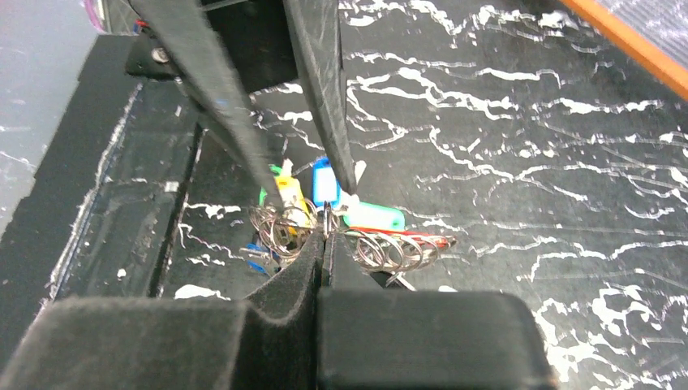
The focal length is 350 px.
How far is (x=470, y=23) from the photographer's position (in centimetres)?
38.0

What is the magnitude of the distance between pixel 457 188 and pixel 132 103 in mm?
298

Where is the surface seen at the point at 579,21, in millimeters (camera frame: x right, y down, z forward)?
(261, -196, 386)

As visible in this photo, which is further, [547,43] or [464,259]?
[547,43]

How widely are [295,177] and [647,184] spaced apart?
0.298 meters

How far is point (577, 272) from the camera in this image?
259mm

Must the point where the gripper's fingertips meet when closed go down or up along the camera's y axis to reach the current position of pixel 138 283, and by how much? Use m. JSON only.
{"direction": "down", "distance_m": 0.043}

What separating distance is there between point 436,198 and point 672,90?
0.278 meters

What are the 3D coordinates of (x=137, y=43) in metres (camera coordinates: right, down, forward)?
(-0.207, -0.155, 0.349)

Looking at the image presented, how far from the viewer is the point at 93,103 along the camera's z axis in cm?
31.8

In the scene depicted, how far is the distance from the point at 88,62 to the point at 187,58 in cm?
30.6

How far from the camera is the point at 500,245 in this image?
267 millimetres

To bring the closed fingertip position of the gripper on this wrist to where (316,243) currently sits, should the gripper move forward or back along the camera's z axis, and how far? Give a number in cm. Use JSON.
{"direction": "back", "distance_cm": 2.1}

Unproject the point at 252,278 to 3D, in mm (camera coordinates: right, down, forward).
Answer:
(-66, 57, 252)

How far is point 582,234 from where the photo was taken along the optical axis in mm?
273

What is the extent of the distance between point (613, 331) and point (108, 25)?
0.528 metres

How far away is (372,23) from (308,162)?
186mm

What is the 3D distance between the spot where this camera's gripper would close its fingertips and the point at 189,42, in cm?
8.9

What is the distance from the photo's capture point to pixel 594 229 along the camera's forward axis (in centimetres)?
27.5

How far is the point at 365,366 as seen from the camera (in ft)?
0.097

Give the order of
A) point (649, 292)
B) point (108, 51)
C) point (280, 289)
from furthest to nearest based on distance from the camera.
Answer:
point (108, 51), point (649, 292), point (280, 289)

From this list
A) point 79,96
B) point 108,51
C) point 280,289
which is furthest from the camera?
point 108,51

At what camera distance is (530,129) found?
0.318 meters

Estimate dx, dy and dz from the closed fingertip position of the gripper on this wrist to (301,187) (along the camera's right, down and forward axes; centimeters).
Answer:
(-2.7, -2.7, 13.7)

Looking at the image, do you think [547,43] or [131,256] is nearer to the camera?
[131,256]

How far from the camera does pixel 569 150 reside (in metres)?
0.308

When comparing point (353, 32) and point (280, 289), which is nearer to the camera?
point (280, 289)
